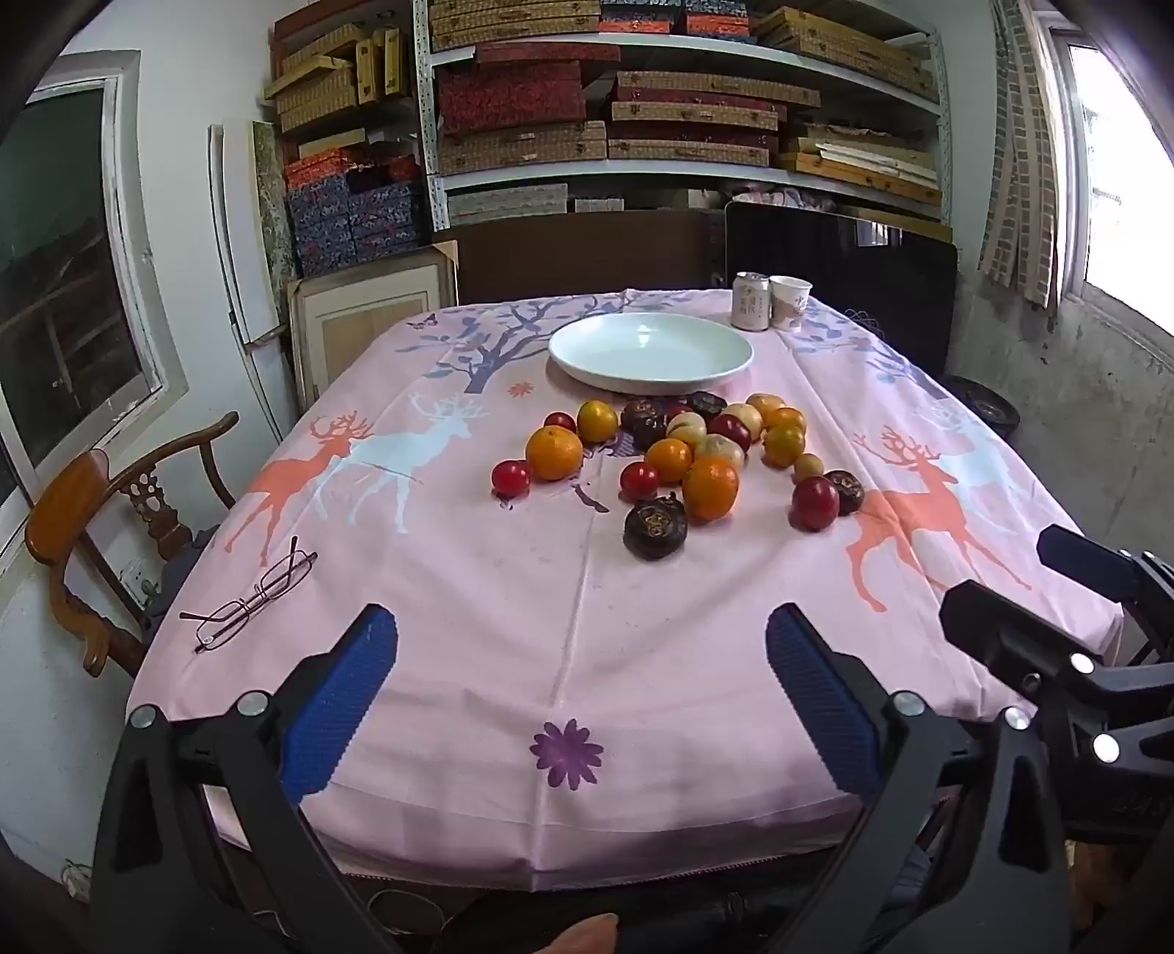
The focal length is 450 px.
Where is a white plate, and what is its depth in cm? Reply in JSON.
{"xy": [637, 352], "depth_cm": 57.8}
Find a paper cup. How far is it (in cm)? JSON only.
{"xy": [789, 293], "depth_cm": 61.4}
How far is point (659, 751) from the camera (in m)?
0.18
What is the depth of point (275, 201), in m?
1.11
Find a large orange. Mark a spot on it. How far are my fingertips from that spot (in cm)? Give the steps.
Where the fingertips would meet: pixel (578, 601), depth ≈ 13.1 cm
Large orange: pixel (552, 448), depth ≈ 36.1 cm
Ahead = object depth − fingertip depth = 36.1 − 13.1 = 23.0 cm
Right of the fingertips ≈ -2.2 cm
Down from the fingertips ≈ -6.3 cm
Total distance = √(ahead² + right² + down²) = √(23.0² + (-2.2)² + (-6.3)²) = 23.9 cm
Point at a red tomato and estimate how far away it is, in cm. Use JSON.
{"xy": [511, 475], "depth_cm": 35.3}
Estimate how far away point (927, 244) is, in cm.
107.3
